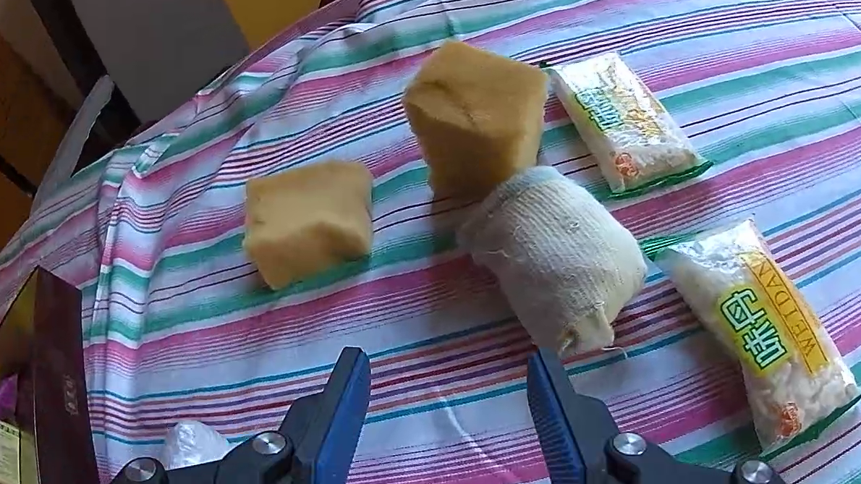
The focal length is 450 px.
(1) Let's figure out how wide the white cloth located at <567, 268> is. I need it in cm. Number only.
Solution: 5.3
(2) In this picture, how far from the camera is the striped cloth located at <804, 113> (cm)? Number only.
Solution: 19.7
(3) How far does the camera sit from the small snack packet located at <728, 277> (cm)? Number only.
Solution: 15.0
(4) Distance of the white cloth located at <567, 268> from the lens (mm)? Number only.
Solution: 156
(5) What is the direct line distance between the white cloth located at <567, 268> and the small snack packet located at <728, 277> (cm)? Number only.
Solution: 6.8
